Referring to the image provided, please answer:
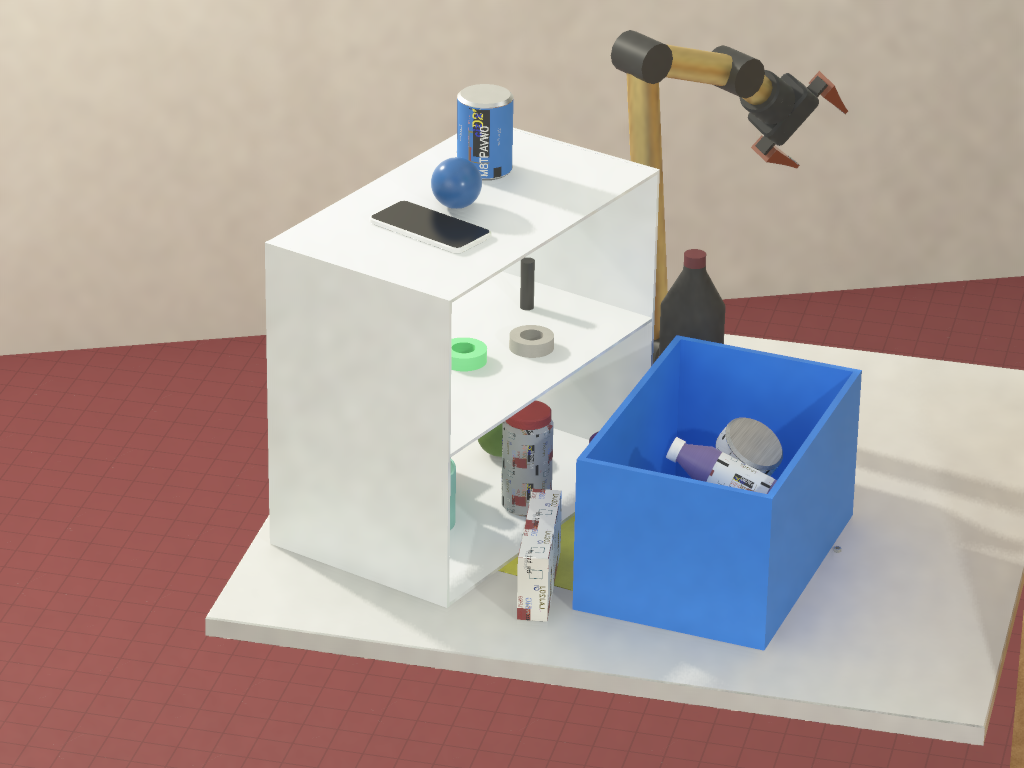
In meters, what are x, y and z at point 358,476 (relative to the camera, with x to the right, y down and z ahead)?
(-0.198, 0.119, 4.944)

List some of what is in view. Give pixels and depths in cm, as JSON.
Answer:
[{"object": "phone", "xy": [430, 227], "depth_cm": 490.9}]

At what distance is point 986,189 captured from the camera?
7644 mm

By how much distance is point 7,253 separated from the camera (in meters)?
7.28

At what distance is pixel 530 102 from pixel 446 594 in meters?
2.56

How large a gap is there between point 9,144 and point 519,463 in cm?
234.6

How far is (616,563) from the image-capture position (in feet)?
16.04

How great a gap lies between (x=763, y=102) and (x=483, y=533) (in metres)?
0.74

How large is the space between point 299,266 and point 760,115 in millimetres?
810

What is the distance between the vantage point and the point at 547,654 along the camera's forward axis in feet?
15.90

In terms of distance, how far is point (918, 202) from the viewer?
25.020 feet

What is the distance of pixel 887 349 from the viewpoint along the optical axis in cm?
745.2

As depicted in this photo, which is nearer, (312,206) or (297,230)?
(297,230)

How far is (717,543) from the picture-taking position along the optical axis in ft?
15.80

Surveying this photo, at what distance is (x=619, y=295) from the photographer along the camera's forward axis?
521.4 cm

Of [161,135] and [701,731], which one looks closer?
[701,731]

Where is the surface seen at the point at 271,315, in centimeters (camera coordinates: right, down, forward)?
(-30.9, -8.8, 492.3)

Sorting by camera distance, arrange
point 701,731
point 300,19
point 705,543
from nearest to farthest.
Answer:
point 705,543 → point 701,731 → point 300,19
